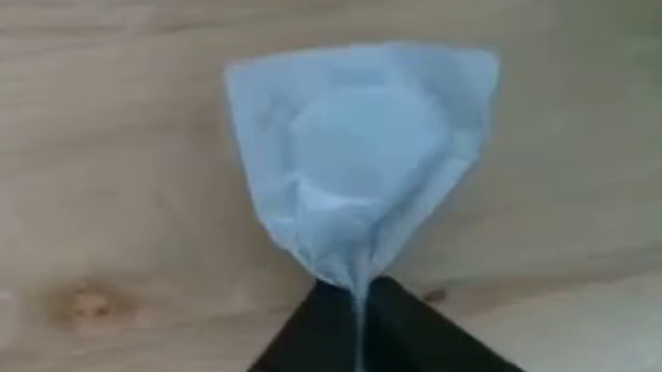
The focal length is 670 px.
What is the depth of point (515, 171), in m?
0.103
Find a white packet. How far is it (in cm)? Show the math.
Location: (360, 117)
Endpoints: (266, 226), (407, 43)
Size in the image = √((407 - 266)² + (226 - 43)²) = 231 px
Actual size ≈ 3.3 cm
Depth = focal length × actual size / size in the image = 670 × 3.3 / 231 = 9.6 cm
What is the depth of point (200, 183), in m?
0.099
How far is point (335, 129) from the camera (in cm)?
9.6
